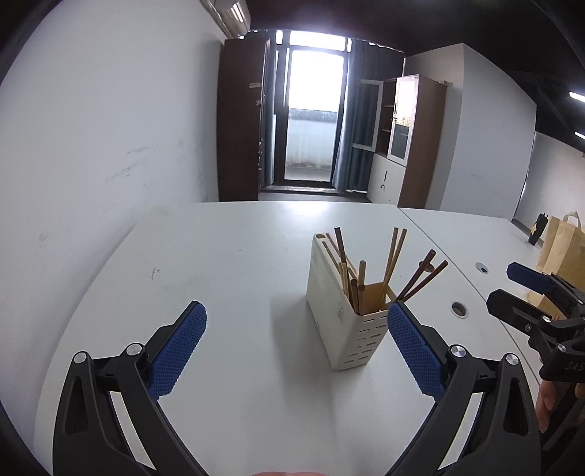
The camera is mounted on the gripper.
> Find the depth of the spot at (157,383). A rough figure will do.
63 mm
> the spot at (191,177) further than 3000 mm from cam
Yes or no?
No
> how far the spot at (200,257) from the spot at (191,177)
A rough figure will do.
943 mm
